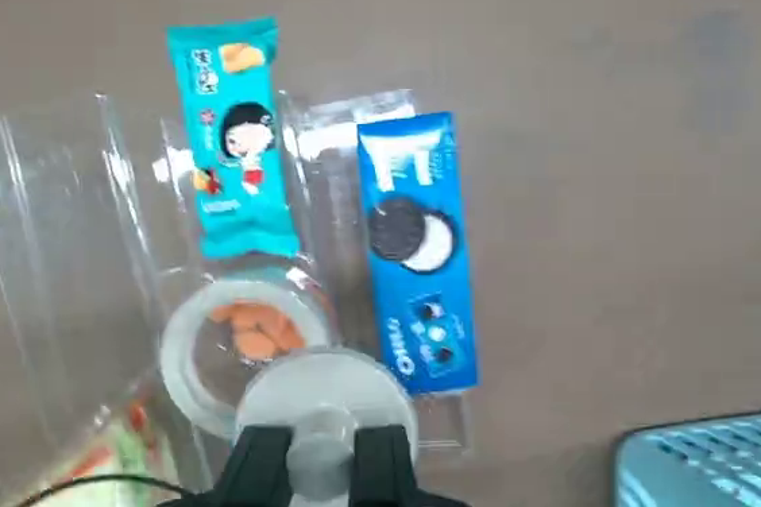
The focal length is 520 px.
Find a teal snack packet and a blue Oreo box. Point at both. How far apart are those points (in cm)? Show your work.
Teal snack packet: pixel (223, 61), depth: about 26.6 cm
Blue Oreo box: pixel (409, 167), depth: about 31.8 cm
Difference in the image plane: about 10.9 cm
Depth difference = 31.8 - 26.6 = 5.2 cm
Total distance = sqrt(difference in the image plane^2 + depth difference^2) = sqrt(10.9^2 + 5.2^2) = 12.1 cm
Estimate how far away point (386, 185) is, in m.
0.320
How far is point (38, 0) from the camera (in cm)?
37.2
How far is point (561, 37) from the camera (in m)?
0.392
